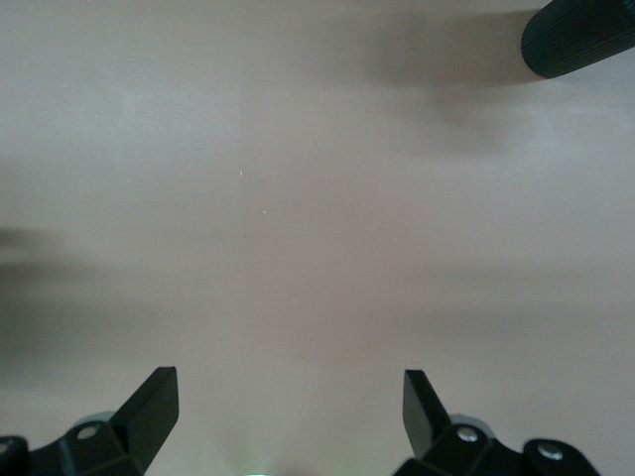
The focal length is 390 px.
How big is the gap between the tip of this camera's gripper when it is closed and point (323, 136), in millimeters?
458

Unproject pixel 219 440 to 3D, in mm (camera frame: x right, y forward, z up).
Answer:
(-175, 665, -352)

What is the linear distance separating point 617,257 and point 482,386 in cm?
29.6

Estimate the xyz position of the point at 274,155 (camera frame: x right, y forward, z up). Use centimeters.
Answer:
(-6.8, 57.5, 12.6)

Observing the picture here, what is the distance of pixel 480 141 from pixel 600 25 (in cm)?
20.7

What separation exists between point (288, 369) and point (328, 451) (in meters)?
0.171

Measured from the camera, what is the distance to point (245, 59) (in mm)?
551

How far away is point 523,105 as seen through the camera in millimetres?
558

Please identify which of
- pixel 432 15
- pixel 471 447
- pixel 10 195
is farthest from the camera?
pixel 10 195

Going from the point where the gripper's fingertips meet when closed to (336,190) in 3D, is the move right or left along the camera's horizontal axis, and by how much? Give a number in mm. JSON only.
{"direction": "right", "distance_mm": 36}

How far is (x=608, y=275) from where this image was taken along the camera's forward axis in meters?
0.603

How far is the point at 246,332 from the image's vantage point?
0.627 meters

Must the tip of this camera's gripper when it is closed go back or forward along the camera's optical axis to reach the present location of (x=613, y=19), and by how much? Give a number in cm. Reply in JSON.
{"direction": "forward", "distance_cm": 19.4}

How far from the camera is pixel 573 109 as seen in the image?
1.832 feet

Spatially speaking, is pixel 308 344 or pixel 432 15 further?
pixel 308 344

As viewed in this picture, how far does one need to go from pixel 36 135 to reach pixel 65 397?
0.436m

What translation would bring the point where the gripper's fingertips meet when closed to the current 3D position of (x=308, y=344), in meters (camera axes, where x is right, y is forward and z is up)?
(-0.009, 0.466, -0.113)

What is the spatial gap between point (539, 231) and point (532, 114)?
17.7 centimetres

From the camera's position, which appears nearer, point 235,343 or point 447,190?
point 447,190

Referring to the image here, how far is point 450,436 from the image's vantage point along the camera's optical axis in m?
0.104

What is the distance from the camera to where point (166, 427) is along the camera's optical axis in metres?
0.138

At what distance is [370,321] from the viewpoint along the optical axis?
62.1 cm

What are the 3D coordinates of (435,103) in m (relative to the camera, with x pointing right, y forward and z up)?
(0.168, 0.559, 0.199)

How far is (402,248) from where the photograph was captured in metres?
0.599

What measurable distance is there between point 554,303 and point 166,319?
0.628m

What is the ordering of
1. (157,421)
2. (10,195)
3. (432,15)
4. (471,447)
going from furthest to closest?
(10,195), (432,15), (157,421), (471,447)
